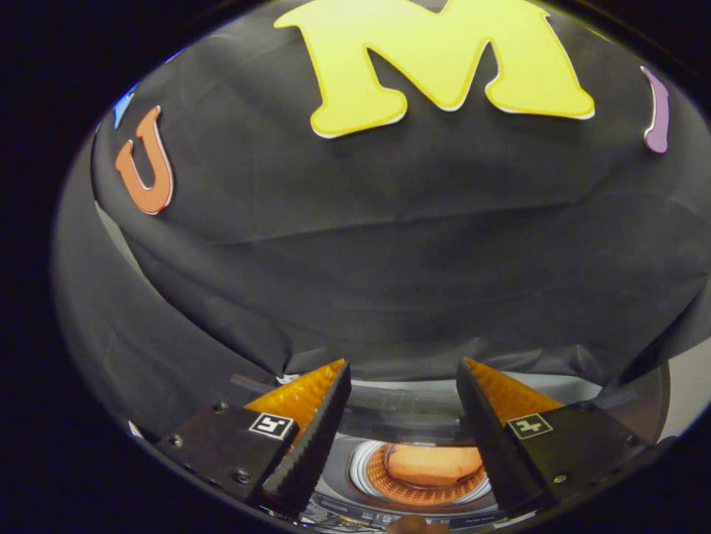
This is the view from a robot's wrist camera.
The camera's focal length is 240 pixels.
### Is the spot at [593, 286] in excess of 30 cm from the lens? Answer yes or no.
yes

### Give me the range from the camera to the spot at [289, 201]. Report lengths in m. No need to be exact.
0.38 m

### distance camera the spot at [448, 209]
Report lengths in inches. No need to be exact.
13 in

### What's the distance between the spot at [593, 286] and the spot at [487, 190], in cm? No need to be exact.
46 cm

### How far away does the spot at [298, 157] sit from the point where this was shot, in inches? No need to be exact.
12 in

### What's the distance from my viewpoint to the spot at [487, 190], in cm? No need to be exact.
28 cm

